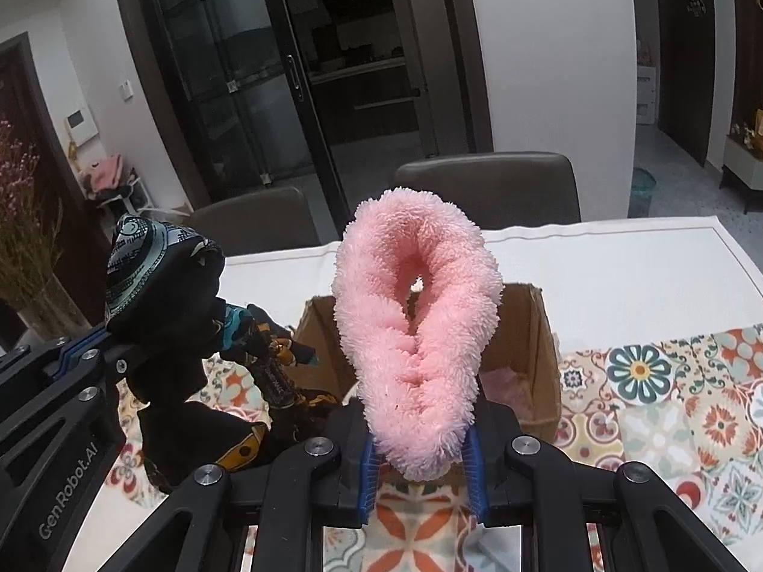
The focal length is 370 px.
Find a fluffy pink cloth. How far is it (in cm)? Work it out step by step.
Pixel: (415, 369)
Opposite edges: (337, 324), (486, 344)
Span in the image = √((486 - 337)² + (344 - 324)²) = 150 px
Real span ≈ 4.1 cm
Distance = focal length × real span / span in the image = 370 × 4.1 / 150 = 10.1 cm
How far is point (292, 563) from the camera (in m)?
0.044
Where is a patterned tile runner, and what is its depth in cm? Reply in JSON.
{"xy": [723, 413], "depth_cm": 32.0}
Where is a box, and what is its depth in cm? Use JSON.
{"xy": [523, 345], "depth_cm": 40.0}
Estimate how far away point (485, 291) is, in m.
0.103
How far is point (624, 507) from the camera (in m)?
0.055
